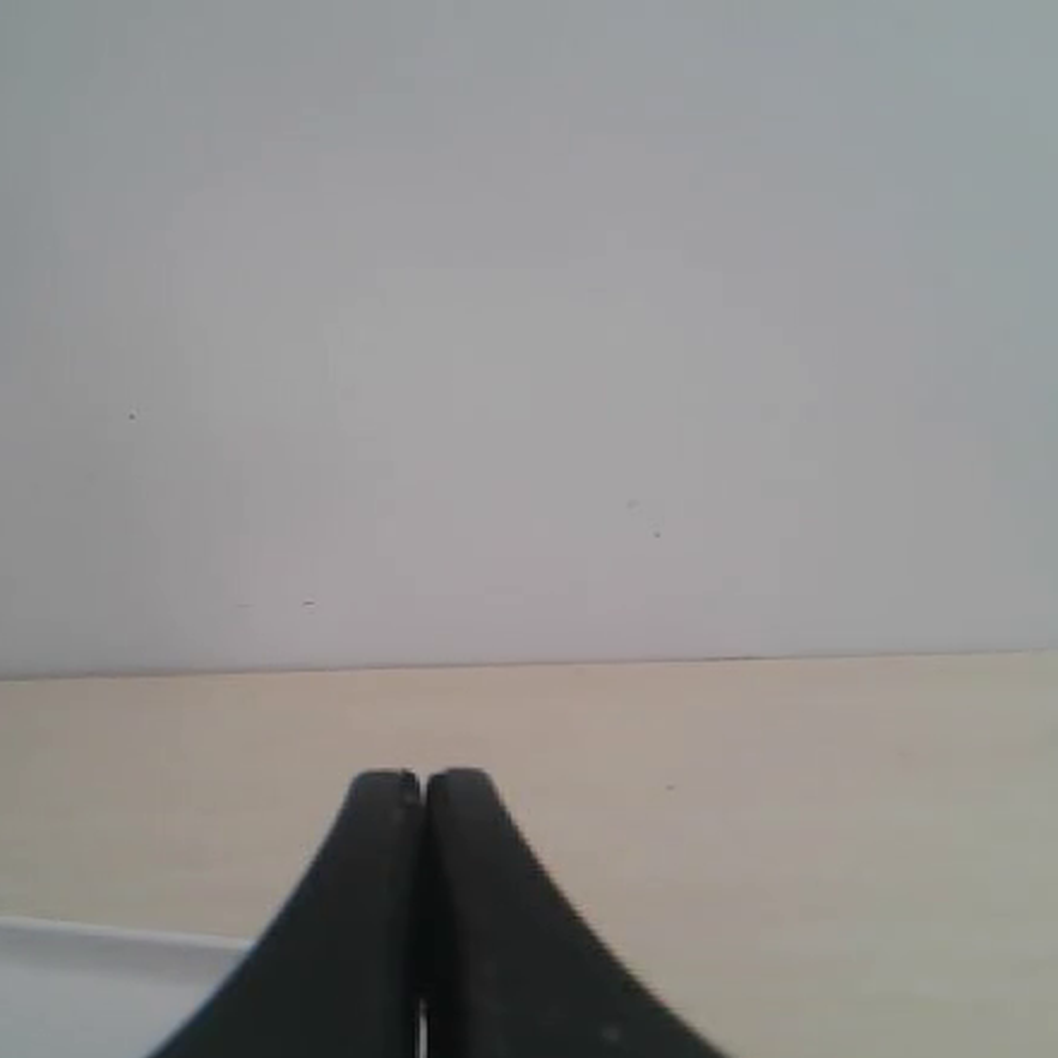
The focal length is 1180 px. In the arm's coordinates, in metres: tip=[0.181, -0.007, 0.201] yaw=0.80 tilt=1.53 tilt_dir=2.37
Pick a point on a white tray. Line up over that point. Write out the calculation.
White tray: at (5, 1020)
Going straight down, the gripper lands: below the image
Error right in the image ≈ -0.164 m
Error up in the image ≈ 0.244 m
Image right, in the arm's axes = (cos(yaw), sin(yaw)) = (cos(0.80), sin(0.80)) = (0.697, 0.717)
Image up, in the arm's axes = (-sin(yaw), cos(yaw)) = (-0.717, 0.697)
Move = error right × image right + error up × image up = -0.164 × (0.697, 0.717) + 0.244 × (-0.717, 0.697) = (-0.289, 0.052) m
Goal = tip + move = (0.181, -0.007) + (-0.289, 0.052) = (-0.108, 0.045) m
Length of the move = √((-0.289)² + 0.052²) = 0.294 m
Lined up before moving (within 0.02 m)? 0.294 ≥ 0.02, so no
